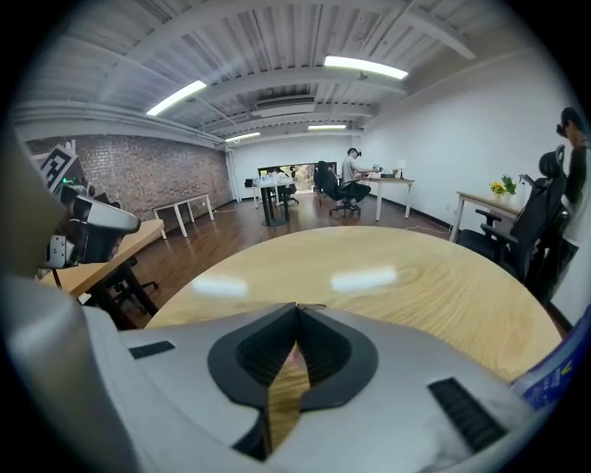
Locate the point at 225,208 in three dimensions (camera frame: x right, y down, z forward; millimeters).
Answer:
(-2366, -938, 4425)

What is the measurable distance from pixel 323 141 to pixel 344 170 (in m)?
3.273

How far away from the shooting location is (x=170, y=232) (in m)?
2.616

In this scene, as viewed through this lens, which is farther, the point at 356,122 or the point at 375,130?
the point at 356,122

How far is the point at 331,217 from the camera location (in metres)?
2.517

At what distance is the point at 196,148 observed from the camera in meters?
3.344

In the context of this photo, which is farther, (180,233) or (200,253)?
(180,233)

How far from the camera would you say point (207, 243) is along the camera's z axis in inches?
78.10

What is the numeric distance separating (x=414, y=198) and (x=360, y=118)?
3.358 m

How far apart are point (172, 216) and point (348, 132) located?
19.219 ft

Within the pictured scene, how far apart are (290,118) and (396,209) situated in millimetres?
4098

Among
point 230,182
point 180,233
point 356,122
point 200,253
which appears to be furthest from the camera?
point 230,182

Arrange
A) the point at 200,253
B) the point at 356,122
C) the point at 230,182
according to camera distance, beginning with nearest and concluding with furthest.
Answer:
1. the point at 200,253
2. the point at 356,122
3. the point at 230,182

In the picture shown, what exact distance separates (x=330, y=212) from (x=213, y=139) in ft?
14.275

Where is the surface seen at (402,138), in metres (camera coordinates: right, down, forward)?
(2.331, -2.143, 2.235)

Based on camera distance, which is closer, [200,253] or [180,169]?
[200,253]

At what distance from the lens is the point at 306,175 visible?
5.072 metres

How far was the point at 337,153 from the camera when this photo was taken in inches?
185.97

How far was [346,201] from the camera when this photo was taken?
8.402 feet

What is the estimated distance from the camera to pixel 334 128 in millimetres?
4060

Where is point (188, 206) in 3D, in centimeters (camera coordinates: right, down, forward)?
(-283.6, -78.1, 316.6)

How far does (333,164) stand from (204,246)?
5.020m

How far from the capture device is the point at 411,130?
1.902 metres
